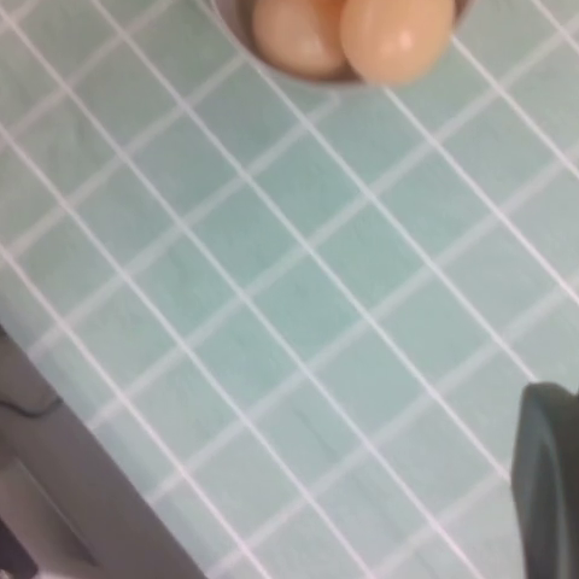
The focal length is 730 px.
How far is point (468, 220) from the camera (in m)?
0.350
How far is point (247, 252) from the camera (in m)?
0.359
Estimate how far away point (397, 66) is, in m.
0.314
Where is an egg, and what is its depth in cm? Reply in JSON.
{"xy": [393, 39], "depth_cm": 31.2}
